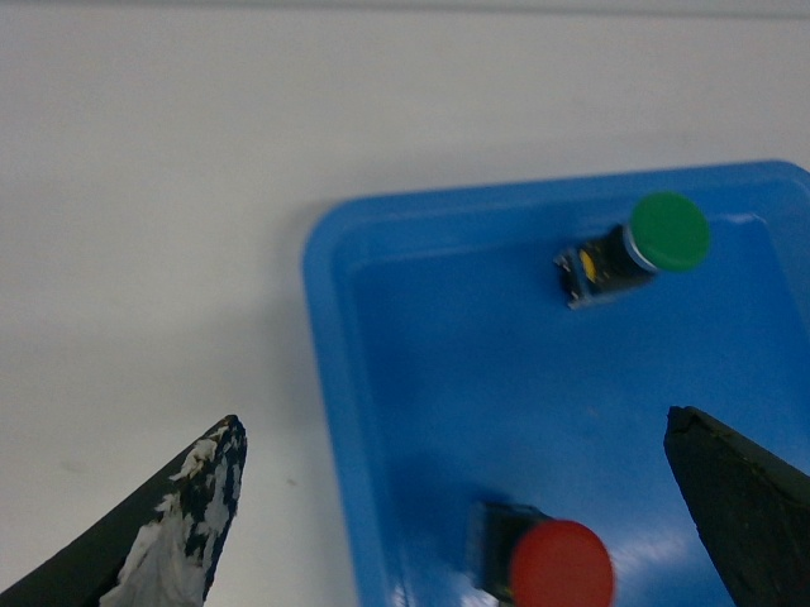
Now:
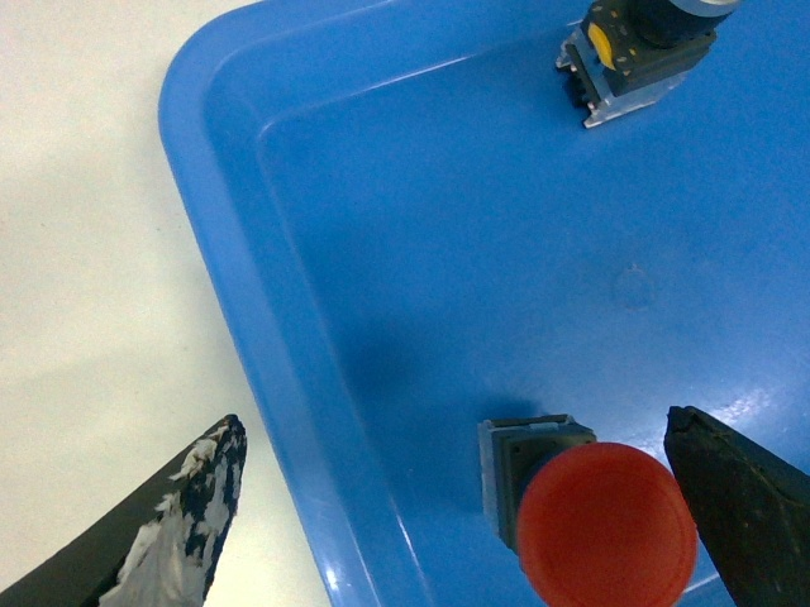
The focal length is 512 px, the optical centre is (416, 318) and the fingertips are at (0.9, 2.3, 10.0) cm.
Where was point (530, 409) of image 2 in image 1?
[509, 499]
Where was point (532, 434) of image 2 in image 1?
[513, 514]
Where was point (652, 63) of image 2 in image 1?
[617, 283]
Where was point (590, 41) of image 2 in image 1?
[580, 258]
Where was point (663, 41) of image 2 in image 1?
[625, 273]
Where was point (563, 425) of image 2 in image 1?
[534, 511]
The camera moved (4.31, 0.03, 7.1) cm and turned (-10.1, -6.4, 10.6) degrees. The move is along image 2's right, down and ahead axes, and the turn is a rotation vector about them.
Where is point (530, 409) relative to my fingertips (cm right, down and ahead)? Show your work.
In image 1: (509, 499)
Lens distortion: small
Without the rotation = (509, 499) rotated by (10.1, 6.4, -10.6) degrees = (588, 382)
Parallax in x = 588 - 530 = 58 px
Pixels from centre = 588 - 416 = 172 px
Depth = (focal length · move right - pixels from centre · move ahead) / parallax = (512 · 4.31 - 172 · 7.1) / 58 = (2206.72 - 1221.2) / 58 = 985.52 / 58 = 17.0 cm
Right of the camera = (x - centre x) · depth / focal length = (530 - 416) · 17.0 / 512 = 3.8 cm
Down from the camera = (y - centre y) · depth / focal length = (409 - 318) · 17.0 / 512 = 3.0 cm
Offset = (right, down, depth) - fingertips = (3.8, 3.0, 17.0) - (0.9, 2.3, 10.0) = (2.9, 0.7, 7.0) cm
Is that point where the fingertips would close? no
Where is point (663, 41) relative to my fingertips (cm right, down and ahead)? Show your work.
In image 1: (625, 273)
Lens distortion: small
Without the rotation = (625, 273) rotated by (10.1, 6.4, -10.6) degrees = (683, 127)
Parallax in y = 127 - 41 = 86 px
Pixels from centre = 127 - 318 = -191 px
Depth = (focal length · move down - pixels from centre · move ahead) / parallax = (512 · 0.03 - (-191) · 7.1) / 86 = (15.36 - (-1356.1)) / 86 = 1371.46 / 86 = 15.9 cm
Right of the camera ≈ 7.8 cm
Down from the camera ≈ -8.7 cm
Offset = (right, down, depth) - fingertips = (7.8, -8.7, 15.9) - (0.9, 2.3, 10.0) = (6.9, -11.0, 5.9) cm
Is that point where the fingertips would close? no
